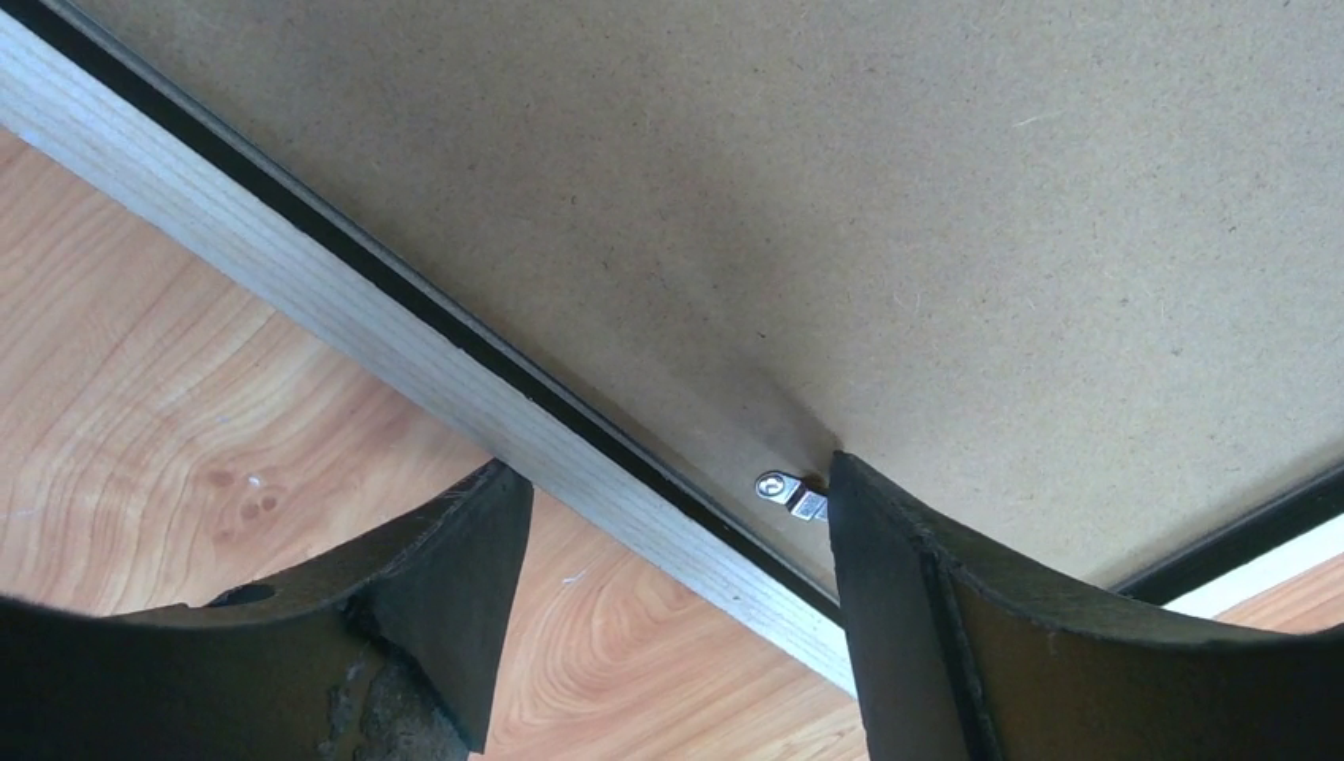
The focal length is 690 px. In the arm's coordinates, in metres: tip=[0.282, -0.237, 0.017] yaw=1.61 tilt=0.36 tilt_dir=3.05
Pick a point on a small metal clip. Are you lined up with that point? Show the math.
Small metal clip: at (782, 487)
Spot straight below the gripper: (678, 467)
Error right in the picture: about 0.024 m
Error up in the picture: about -0.007 m
Picture right, in the arm's axes = (cos(yaw), sin(yaw)) = (cos(1.61), sin(1.61)) = (-0.039, 0.999)
Picture up, in the arm's axes = (-sin(yaw), cos(yaw)) = (-0.999, -0.039)
Move = error right * picture right + error up * picture up = 0.024 * (-0.039, 0.999) + (-0.007) * (-0.999, -0.039) = (0.006, 0.024) m
New position = tip + move = (0.282, -0.237) + (0.006, 0.024) = (0.288, -0.213) m
Length of the move = sqrt(0.006^2 + 0.024^2) = 0.025 m
Lined up (within 0.02 m)? 0.025 >= 0.02, so no
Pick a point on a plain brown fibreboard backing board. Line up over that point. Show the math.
Plain brown fibreboard backing board: at (931, 233)
Spot straight below the gripper: (678, 467)
Error right in the picture: about 0.045 m
Error up in the picture: about 0.052 m
Picture right, in the arm's axes = (cos(yaw), sin(yaw)) = (cos(1.61), sin(1.61)) = (-0.039, 0.999)
Picture up, in the arm's axes = (-sin(yaw), cos(yaw)) = (-0.999, -0.039)
Move = error right * picture right + error up * picture up = 0.045 * (-0.039, 0.999) + 0.052 * (-0.999, -0.039) = (-0.054, 0.043) m
New position = tip + move = (0.282, -0.237) + (-0.054, 0.043) = (0.228, -0.194) m
Length of the move = sqrt((-0.054)^2 + 0.043^2) = 0.069 m
Already lined up (within 0.02 m)? 0.069 >= 0.02, so no
